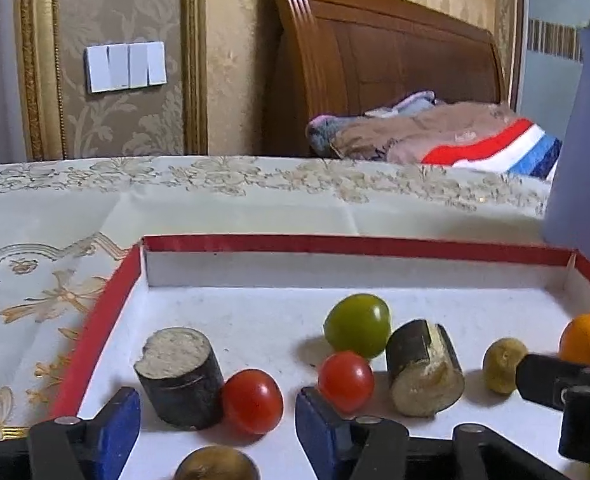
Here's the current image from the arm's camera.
(1) Which one is deeper in the image, the surface at (335, 68) or the surface at (446, 265)?
a: the surface at (446, 265) b: the surface at (335, 68)
Solution: b: the surface at (335, 68)
(2) What's the distance to the surface at (192, 37) from the camera position?
a: 0.94m b: 0.66m c: 0.47m
Solution: a: 0.94m
(3) Verify: the dark cut chunk seen at (182, 385) has smaller depth from the camera than the surface at (294, 27).
a: No b: Yes
Solution: b: Yes
(4) How do the surface at (469, 74) and the surface at (553, 422) compare, which is closer to the camera?
a: the surface at (553, 422) b: the surface at (469, 74)
Solution: a: the surface at (553, 422)
(5) Let me know the depth of the red-rimmed tray seen at (96, 331).
a: 0.20m b: 0.11m
Solution: a: 0.20m
(6) please estimate depth for the surface at (169, 417)
a: 0.19m b: 0.30m
Solution: a: 0.19m
(7) How long would a straight line from the surface at (192, 37) to the surface at (169, 417) be?
a: 1.52m b: 2.51m c: 0.92m d: 0.56m
Solution: c: 0.92m
